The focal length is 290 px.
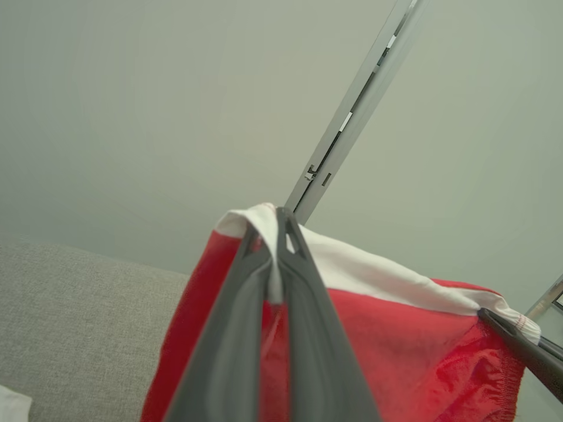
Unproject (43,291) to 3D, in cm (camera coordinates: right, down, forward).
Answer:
(-21.7, 7.3, 24.4)

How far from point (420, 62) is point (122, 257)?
799 millimetres

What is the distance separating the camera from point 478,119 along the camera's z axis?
69.9cm

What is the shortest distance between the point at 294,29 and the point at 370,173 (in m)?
0.36

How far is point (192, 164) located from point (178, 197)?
0.08 meters

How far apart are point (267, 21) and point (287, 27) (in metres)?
0.04

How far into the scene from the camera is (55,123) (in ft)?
1.63

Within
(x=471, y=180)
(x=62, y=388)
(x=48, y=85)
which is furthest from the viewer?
(x=471, y=180)

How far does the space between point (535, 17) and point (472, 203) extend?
17.85 inches

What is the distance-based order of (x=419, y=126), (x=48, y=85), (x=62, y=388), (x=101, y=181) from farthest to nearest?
(x=419, y=126), (x=101, y=181), (x=48, y=85), (x=62, y=388)

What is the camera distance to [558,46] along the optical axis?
65.0cm

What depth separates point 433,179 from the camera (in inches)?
29.58

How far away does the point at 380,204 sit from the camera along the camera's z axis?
75.4 cm

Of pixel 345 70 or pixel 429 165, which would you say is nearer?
pixel 345 70

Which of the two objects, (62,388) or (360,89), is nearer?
(62,388)

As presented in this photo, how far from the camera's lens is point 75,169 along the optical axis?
1.786 ft

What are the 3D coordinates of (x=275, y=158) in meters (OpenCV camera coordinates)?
(-0.013, -0.118, 0.636)

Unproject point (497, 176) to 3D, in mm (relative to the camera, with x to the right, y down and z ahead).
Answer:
(581, -93, 790)

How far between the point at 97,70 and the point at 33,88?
119 mm

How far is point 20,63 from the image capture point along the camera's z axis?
441 millimetres

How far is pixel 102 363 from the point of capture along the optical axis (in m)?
0.21

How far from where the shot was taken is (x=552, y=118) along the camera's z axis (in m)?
0.74

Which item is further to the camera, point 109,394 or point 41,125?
point 41,125
